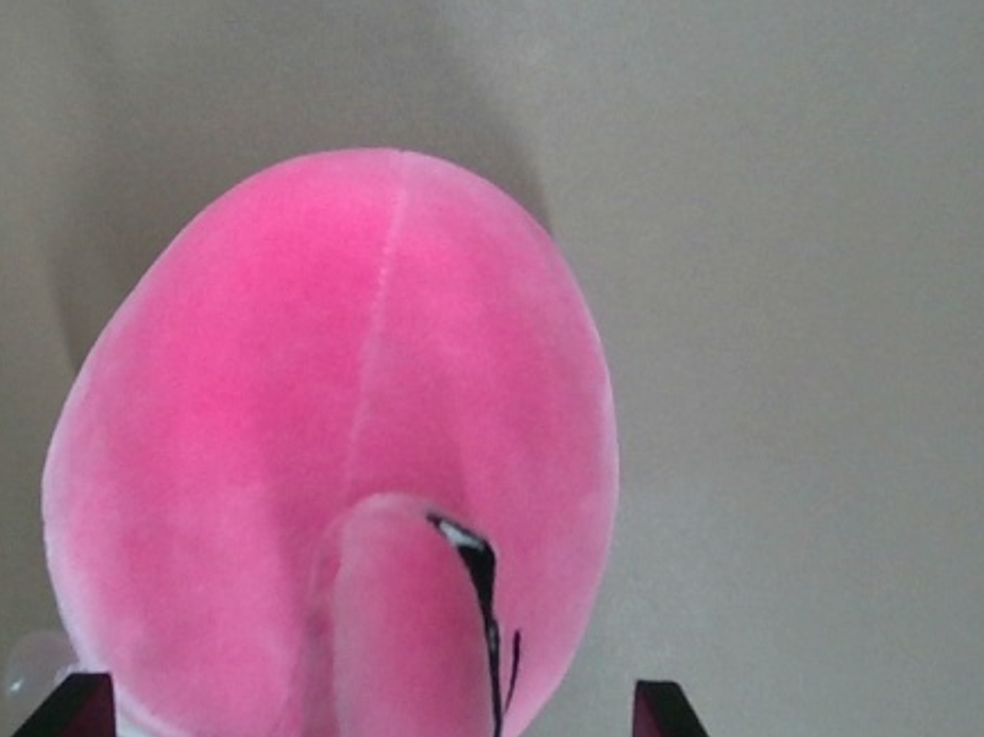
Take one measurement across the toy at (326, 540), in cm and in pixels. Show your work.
True span ≈ 12.7 cm
Opposite edges: (52, 438), (581, 635)
Span in the image = √((581 - 52)² + (635 - 438)²) = 564 px
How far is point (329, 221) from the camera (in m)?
0.179
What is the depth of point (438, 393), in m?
0.172
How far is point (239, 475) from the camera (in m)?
0.165
